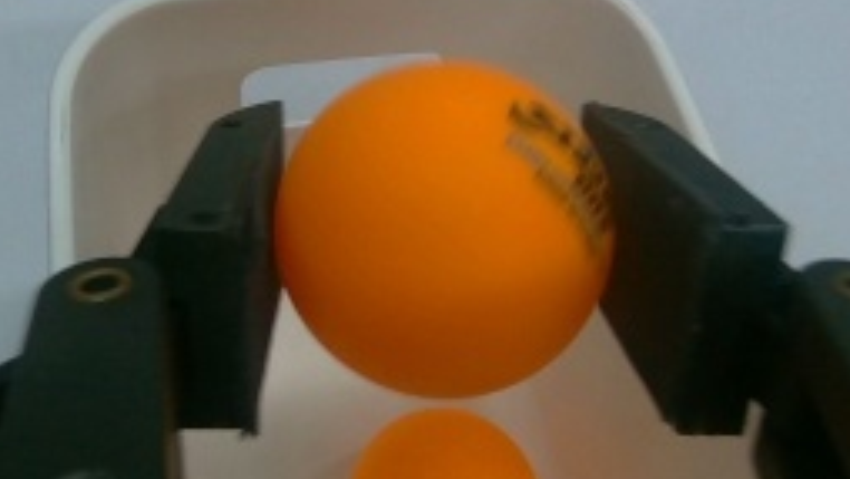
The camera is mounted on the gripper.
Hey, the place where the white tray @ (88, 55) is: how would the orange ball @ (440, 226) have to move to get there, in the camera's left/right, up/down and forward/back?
Left: 5.0 centimetres, then up: 2.3 centimetres, then forward: 2.9 centimetres
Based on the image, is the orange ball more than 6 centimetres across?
No
